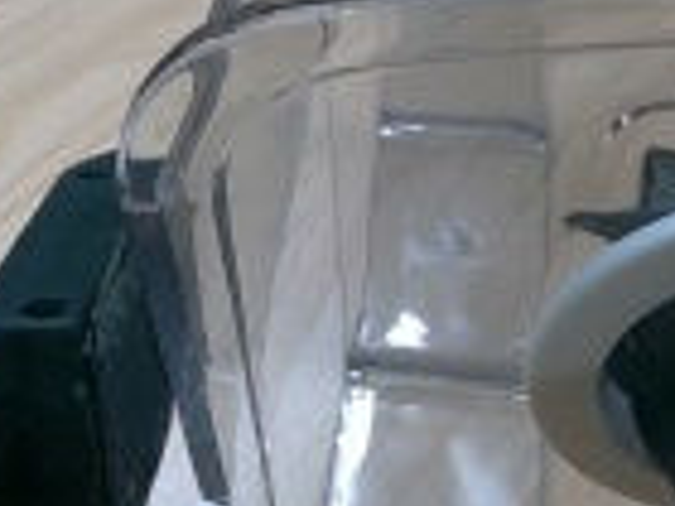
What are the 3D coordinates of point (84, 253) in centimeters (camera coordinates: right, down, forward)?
(-2.1, 0.0, 8.7)

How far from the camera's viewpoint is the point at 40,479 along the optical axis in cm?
8.2

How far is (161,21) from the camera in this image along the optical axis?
1.028ft

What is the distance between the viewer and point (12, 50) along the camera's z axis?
1.005ft

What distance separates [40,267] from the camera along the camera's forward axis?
0.086m

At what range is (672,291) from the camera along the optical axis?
8.6 cm

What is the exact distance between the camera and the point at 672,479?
0.323 feet

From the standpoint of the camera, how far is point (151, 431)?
92mm

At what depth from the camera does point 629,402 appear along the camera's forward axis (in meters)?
0.100

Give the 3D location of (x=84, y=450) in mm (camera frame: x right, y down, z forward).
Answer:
(-20, 15, 81)

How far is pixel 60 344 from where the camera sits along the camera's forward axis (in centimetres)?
7.8
